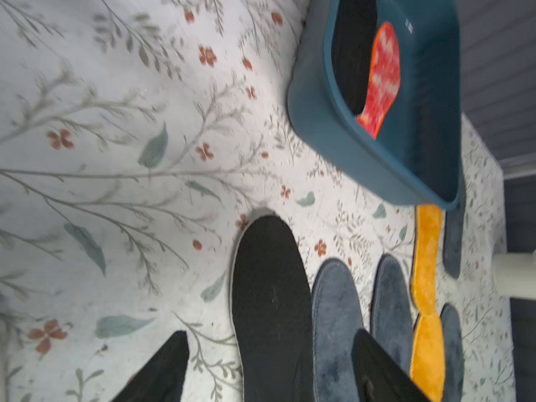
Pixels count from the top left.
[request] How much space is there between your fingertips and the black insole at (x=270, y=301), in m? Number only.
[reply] 0.106
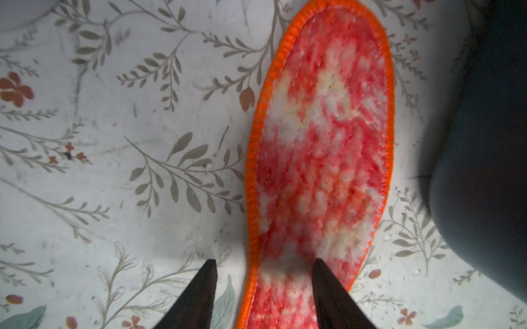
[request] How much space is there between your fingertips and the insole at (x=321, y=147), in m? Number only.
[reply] 0.065
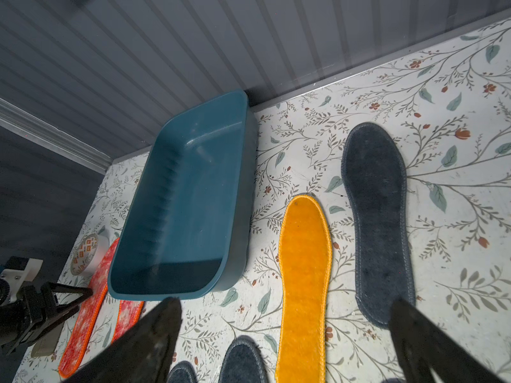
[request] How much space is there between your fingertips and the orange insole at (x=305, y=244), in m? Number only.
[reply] 0.210
